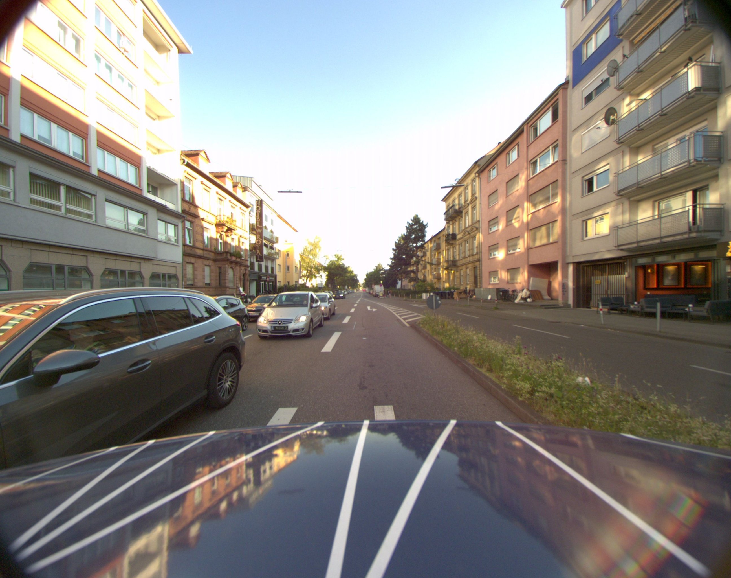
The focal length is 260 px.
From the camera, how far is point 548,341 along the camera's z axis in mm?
8329

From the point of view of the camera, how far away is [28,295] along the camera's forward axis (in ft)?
39.1

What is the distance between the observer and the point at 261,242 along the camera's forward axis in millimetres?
35072

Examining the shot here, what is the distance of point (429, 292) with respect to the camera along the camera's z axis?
140ft

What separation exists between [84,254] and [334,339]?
15906 millimetres

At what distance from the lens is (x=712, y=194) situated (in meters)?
10.7

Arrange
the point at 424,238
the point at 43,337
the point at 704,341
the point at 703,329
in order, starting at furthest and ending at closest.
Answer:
the point at 424,238 → the point at 703,329 → the point at 704,341 → the point at 43,337

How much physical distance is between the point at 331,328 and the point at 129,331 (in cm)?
897

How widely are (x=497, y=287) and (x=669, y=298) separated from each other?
15094mm

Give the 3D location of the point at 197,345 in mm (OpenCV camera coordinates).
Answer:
(-2075, 651, 3148)

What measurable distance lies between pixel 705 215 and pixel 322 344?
15536mm

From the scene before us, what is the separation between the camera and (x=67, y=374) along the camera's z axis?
216cm

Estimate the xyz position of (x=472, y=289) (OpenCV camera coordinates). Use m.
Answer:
(13.65, -0.26, 33.27)

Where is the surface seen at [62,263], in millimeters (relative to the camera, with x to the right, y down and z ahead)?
(-15716, -1455, 13233)

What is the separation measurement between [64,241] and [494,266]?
33.0m

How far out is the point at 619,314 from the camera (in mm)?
14241

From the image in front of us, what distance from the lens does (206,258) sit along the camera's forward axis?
25119 millimetres

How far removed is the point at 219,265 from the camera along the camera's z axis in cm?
2704

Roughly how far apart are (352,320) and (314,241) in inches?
1725

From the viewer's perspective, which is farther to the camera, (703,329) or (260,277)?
(260,277)

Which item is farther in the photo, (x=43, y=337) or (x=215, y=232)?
(x=215, y=232)

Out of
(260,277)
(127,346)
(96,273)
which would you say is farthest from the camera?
(260,277)

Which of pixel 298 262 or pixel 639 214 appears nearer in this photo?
pixel 639 214
